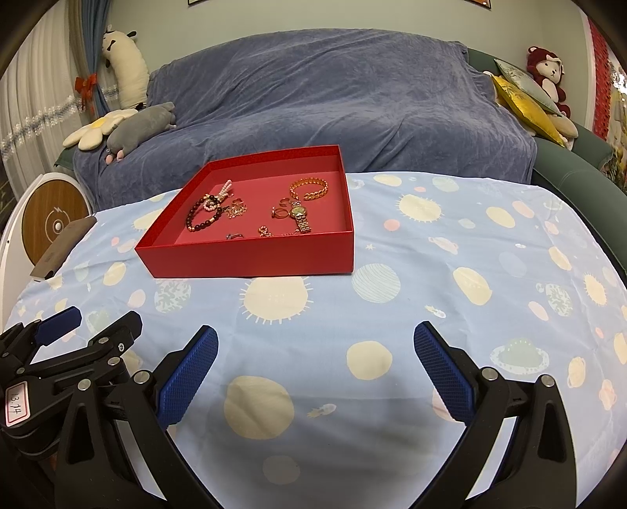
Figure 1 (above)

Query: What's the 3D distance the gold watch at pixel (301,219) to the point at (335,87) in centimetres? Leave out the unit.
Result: 99.7
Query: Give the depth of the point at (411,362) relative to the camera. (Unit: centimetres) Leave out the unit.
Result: 16.3
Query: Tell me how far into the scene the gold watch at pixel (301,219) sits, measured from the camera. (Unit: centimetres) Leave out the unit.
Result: 29.7
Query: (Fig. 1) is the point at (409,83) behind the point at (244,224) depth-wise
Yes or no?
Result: Yes
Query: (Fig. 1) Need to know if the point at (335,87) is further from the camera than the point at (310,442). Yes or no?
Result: Yes
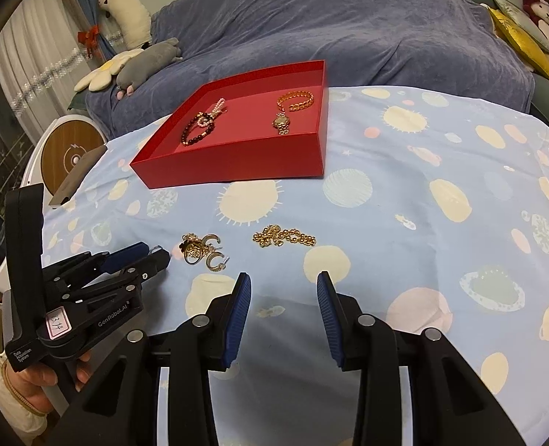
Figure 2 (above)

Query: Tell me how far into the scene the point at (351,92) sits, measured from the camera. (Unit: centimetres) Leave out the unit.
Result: 31.2
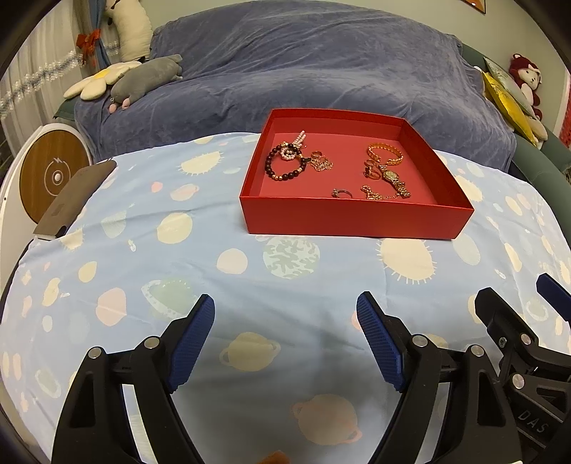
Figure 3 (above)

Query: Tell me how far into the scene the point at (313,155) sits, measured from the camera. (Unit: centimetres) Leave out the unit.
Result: 31.6
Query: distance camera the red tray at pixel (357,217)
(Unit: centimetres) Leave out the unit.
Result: 19.7
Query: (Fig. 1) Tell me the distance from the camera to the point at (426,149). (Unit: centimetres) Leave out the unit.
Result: 72.9
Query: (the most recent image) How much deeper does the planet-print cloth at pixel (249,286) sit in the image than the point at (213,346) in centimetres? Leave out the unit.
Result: 3.5
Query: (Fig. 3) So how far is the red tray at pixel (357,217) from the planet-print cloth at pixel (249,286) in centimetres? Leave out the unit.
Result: 11.5
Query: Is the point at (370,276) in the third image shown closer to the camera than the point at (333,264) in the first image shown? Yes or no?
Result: Yes
